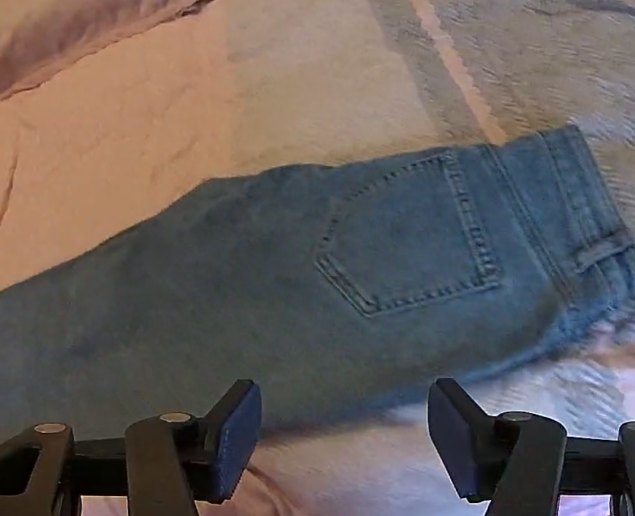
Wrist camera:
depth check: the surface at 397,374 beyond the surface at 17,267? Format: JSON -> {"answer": false}
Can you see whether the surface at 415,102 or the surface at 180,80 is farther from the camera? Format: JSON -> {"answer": "surface at 180,80"}
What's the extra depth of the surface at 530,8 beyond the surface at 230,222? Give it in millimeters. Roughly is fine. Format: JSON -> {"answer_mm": 118}
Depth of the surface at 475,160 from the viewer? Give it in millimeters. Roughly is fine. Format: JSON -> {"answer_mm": 445}
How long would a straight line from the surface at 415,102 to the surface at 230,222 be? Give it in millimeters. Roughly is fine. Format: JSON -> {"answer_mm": 232}
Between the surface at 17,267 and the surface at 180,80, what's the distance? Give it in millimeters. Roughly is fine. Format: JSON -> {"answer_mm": 331}
